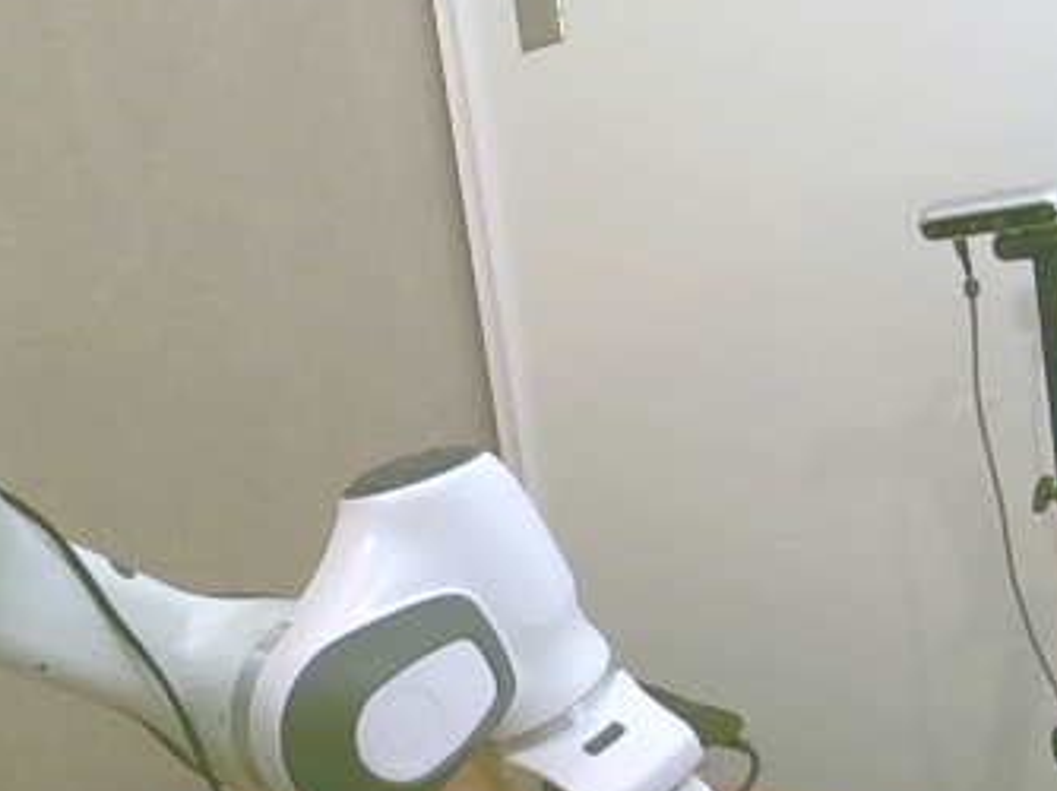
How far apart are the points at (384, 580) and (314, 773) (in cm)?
8.6
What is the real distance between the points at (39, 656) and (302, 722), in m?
0.130
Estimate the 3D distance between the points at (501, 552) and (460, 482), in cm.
3.6
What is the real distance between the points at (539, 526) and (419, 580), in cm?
6.9
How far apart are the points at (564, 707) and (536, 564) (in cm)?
7.0
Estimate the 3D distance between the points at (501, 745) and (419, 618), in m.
0.093
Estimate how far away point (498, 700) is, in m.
0.540
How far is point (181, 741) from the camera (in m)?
0.585
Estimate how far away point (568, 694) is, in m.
0.581
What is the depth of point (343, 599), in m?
0.526
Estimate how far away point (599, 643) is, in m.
0.603
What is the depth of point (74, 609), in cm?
54.5
